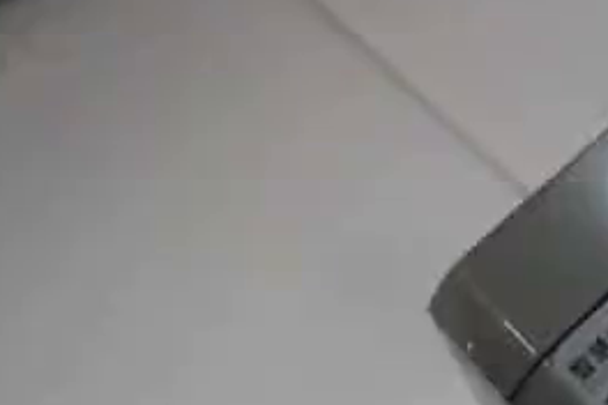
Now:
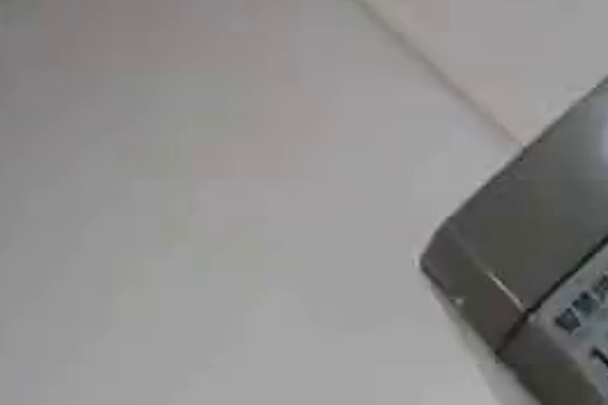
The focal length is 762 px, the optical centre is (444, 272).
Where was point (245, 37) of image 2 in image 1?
[252, 84]
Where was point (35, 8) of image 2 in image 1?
[45, 55]
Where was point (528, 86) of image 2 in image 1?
[533, 132]
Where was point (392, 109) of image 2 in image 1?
[398, 154]
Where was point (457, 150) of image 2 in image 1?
[462, 196]
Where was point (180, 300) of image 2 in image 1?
[182, 345]
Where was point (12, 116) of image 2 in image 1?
[19, 161]
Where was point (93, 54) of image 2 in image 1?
[101, 100]
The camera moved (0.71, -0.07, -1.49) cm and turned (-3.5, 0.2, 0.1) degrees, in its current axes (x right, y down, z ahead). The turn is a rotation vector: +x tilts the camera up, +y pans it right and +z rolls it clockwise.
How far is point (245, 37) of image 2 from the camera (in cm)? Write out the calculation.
In image 1: (252, 84)
Lens distortion: small
Without the rotation = (252, 84) rotated by (3.5, -0.2, -0.1) degrees = (245, 34)
Shift in y = 34 - 37 = -3 px, too small to triangulate
Estimated depth ~ 196.9 cm
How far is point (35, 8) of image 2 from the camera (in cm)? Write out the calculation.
In image 1: (45, 55)
Lens distortion: small
Without the rotation = (45, 55) rotated by (3.5, -0.2, -0.1) degrees = (33, 4)
Shift in y = 4 - 8 = -4 px, too small to triangulate
Estimated depth ~ 220.0 cm
